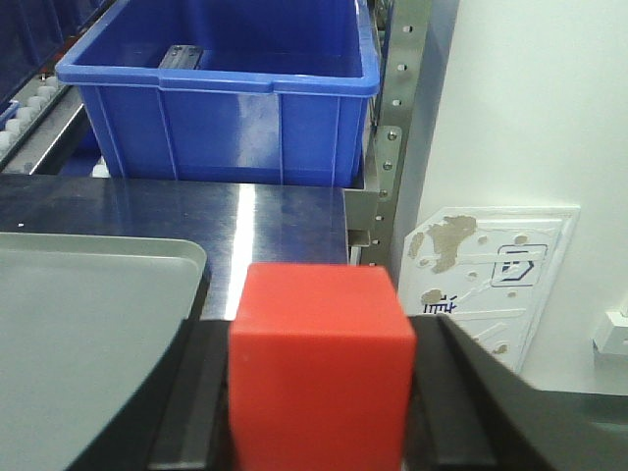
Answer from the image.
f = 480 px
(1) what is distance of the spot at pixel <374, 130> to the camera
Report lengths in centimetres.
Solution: 75.3cm
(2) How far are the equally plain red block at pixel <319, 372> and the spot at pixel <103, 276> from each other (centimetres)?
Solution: 42.0cm
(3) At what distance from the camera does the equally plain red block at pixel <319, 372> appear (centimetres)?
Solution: 8.3cm
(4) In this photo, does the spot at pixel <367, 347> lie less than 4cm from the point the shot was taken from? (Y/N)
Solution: N
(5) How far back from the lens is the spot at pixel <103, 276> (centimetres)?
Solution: 45.3cm
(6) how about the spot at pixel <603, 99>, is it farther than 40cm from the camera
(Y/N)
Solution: Y
